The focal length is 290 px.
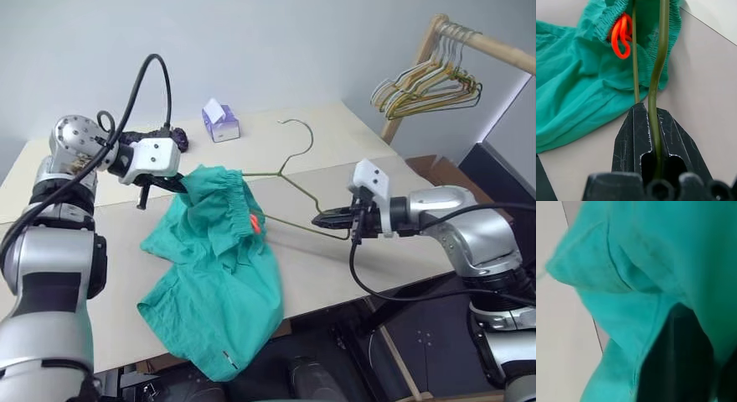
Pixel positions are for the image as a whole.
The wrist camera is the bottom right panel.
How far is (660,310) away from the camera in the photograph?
10.6cm

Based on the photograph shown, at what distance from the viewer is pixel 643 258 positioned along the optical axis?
7.5cm

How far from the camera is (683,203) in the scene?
0.193ft

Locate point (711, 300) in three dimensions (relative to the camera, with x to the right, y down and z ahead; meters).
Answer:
(0.016, 0.000, 0.062)

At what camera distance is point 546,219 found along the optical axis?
34.6 cm

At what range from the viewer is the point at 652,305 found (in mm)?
109

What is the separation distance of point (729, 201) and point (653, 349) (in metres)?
0.035

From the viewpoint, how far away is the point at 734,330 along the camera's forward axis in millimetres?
65

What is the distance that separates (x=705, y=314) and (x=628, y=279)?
4.7 cm

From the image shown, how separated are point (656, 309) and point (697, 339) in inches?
1.82

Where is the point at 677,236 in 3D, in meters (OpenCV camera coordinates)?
(0.009, -0.014, 0.061)

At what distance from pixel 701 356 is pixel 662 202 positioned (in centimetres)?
3.5

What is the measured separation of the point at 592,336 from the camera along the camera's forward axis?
28.6cm

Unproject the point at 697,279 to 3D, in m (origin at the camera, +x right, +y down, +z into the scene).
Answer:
(0.013, -0.005, 0.060)

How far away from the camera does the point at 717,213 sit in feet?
0.186

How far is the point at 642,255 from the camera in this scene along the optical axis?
0.075 meters
